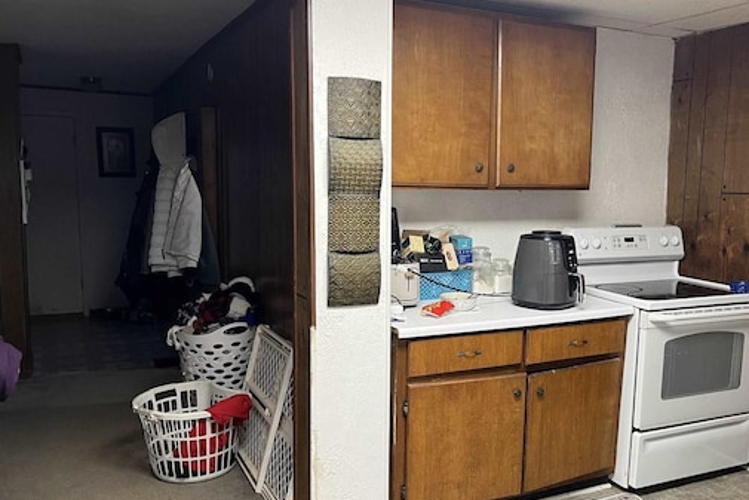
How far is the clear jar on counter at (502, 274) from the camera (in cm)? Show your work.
Edges: (502, 258), (502, 295)
Physical size ≈ 17.3 cm
Size in pixels = 295 − 258 = 37 px
Focal length ≈ 700 px
Depth = focal length × physical size / size in pixels = 700 × 17.3 / 37 = 327.3 cm
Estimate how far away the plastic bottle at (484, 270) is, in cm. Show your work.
Edges: (482, 246), (483, 294)
Physical size ≈ 22.5 cm
Size in pixels = √((483 − 482)² + (294 − 246)²) = 48 px
Depth = focal length × physical size / size in pixels = 700 × 22.5 / 48 = 328.1 cm
